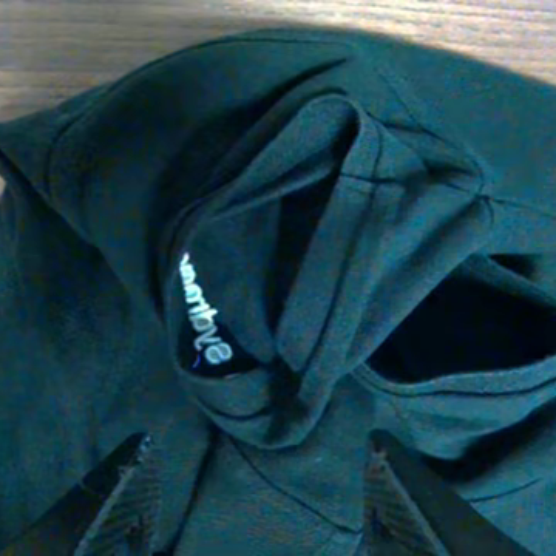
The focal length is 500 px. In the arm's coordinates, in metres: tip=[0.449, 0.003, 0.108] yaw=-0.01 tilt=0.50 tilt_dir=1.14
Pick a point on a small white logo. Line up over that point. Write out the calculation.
Small white logo: at (210, 342)
Where the gripper would land: (201, 381)
Error right in the image ≈ 0.003 m
Error up in the image ≈ 0.013 m
Image right, in the arm's axes = (cos(yaw), sin(yaw)) = (cos(-0.01), sin(-0.01)) = (1.000, -0.010)
Image up, in the arm's axes = (-sin(yaw), cos(yaw)) = (0.010, 1.000)
Move = error right × image right + error up × image up = 0.003 × (1.000, -0.010) + 0.013 × (0.010, 1.000) = (0.003, 0.013) m
Target = tip + move = (0.449, 0.003) + (0.003, 0.013) = (0.452, 0.016) m
Length of the move = √(0.003² + 0.013²) = 0.013 m
Already lined up (within 0.02 m)? 0.013 < 0.02, so yes
